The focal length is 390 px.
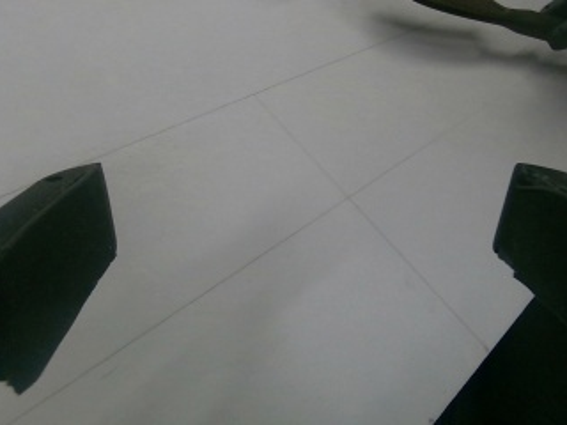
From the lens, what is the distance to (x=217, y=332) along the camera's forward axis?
6.67 inches

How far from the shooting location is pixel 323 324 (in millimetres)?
182

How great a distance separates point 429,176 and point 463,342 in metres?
0.104

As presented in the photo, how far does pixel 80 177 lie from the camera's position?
74 millimetres

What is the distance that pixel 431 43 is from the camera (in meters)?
0.327

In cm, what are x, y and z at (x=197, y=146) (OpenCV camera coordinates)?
(-4.9, -3.8, 21.8)

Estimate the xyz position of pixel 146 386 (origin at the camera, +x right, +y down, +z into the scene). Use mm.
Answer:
(-55, 70, 152)

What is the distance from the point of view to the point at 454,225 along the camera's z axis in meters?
0.232

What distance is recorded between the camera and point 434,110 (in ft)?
0.928

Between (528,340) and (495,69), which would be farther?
(495,69)

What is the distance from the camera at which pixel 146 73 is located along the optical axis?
238mm

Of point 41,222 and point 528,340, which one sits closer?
point 41,222

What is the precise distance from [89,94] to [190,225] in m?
0.102

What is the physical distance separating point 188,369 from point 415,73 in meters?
0.265

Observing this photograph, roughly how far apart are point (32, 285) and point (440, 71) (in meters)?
0.323

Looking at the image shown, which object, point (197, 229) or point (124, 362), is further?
point (197, 229)

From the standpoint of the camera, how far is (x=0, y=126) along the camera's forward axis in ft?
0.642
